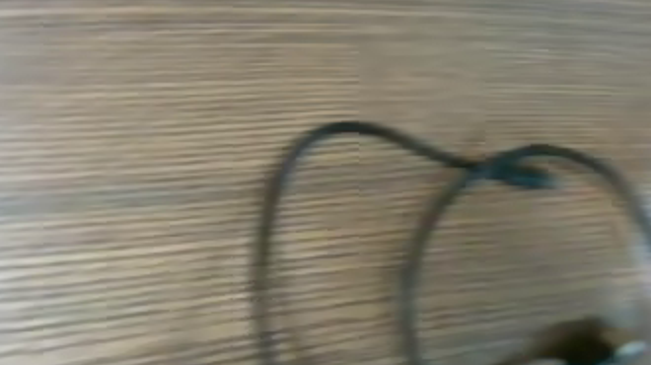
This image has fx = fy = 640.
- Need the closer of the spot at (239, 304) and the spot at (644, 330) to the camera.
A. the spot at (644, 330)
B. the spot at (239, 304)
- B
- Tell me the distance from the camera to the spot at (472, 194).
A. 22 centimetres
B. 11 centimetres
- A
- Camera-to-spot at (571, 156) range?
A. 11 centimetres
B. 24 centimetres
- B
- What's the z-distance of the spot at (316, 279) from the camera?
A. 44 centimetres
B. 20 centimetres
C. 65 centimetres
D. 30 centimetres
- B
- Depth check: which is nearer the camera, the spot at (379, 64) or the spot at (10, 198)?
A. the spot at (379, 64)
B. the spot at (10, 198)
- B
- dist the spot at (571, 156) to the spot at (644, 330)?
A. 15 centimetres
B. 7 centimetres
- B
